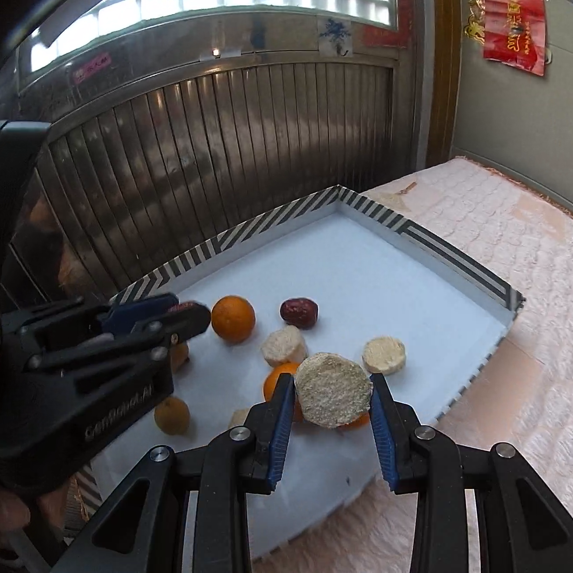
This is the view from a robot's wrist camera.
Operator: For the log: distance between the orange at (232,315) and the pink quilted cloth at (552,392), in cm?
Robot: Roughly 24.9 centimeters in a straight line.
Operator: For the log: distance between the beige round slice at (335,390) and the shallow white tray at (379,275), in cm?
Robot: Roughly 14.5 centimeters in a straight line.
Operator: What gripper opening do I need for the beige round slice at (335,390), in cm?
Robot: Around 3.0 centimeters across.
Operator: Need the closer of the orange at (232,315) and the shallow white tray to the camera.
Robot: The nearer one is the orange.
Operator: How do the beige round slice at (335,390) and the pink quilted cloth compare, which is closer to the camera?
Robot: The beige round slice is closer to the camera.
